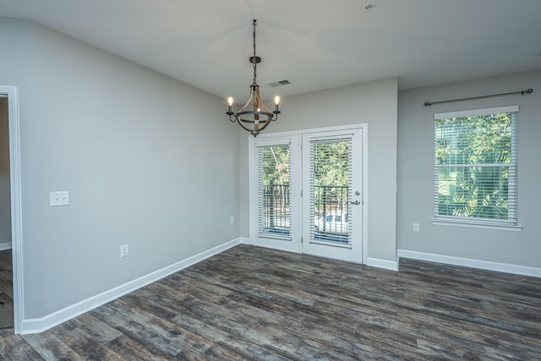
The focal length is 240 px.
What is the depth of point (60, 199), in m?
2.223
